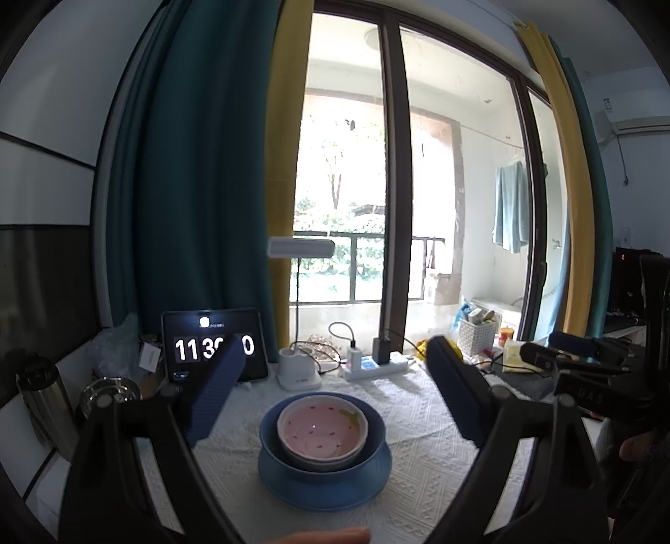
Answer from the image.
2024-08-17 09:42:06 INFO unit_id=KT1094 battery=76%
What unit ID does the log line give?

KT1094

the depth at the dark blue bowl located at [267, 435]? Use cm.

27.6 cm

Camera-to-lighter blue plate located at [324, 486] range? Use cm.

21.9 cm

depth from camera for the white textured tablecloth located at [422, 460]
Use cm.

31.8 cm

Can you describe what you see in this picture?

A stack of dishes sits on a cloth-covered table between two dark gripper fingers, with a digital clock display, curtains and a large window behind.

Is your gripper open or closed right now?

The gripper is open, with its two fingers spread wide apart.

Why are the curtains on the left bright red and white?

They aren't; they're teal and yellow.

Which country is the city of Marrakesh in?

Morocco

